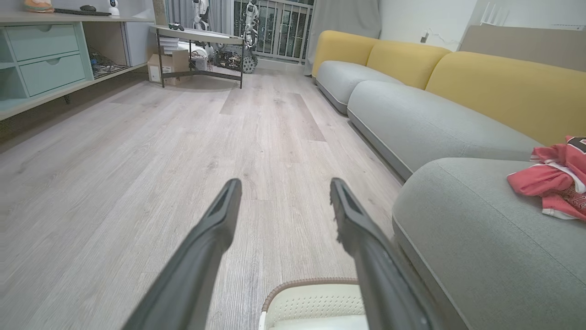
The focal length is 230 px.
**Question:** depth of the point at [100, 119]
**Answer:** 125.3 centimetres, roughly.

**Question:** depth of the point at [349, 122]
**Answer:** 184.4 centimetres, roughly.

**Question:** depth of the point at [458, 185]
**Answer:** 52.9 centimetres, roughly.

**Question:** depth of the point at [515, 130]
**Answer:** 110.5 centimetres, roughly.

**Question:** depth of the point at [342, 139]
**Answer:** 152.3 centimetres, roughly.

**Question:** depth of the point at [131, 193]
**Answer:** 79.9 centimetres, roughly.

